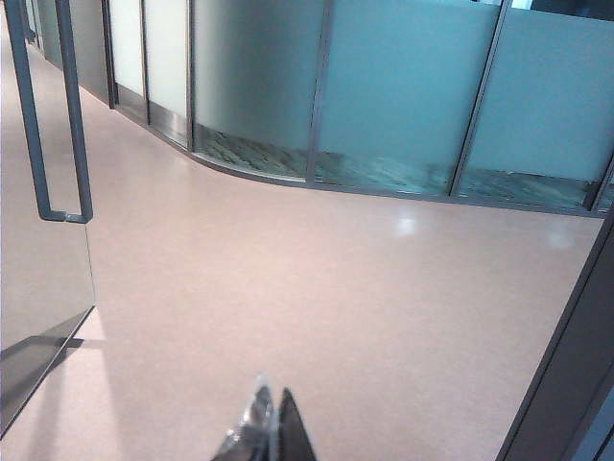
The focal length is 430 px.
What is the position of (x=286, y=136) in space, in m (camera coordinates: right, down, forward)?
(-0.178, -0.586, 2.687)

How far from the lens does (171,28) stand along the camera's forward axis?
2797mm

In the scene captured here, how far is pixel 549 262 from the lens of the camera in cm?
219.4

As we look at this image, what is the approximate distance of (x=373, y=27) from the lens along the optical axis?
2391 millimetres

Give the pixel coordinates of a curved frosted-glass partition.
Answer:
(403, 87)

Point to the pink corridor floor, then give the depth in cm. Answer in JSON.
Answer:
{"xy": [317, 289], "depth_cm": 172.1}

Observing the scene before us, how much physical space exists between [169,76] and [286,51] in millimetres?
968

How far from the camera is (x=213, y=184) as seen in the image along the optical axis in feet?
8.388

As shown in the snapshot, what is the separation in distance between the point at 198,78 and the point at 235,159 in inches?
21.99

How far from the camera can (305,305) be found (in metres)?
1.613

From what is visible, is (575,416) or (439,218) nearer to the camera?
(575,416)

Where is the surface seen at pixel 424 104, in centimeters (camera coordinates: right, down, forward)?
(64.5, -75.2, 257.8)

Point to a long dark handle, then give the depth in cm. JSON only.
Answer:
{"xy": [74, 116], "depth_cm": 110.3}

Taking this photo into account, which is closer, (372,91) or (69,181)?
(69,181)

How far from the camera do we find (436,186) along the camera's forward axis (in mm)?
2815

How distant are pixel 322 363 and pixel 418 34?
1908mm

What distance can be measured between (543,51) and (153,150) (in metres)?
2.477

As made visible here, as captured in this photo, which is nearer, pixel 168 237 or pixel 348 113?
pixel 168 237

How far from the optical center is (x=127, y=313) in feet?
4.771

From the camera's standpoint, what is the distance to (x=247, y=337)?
1.420 meters
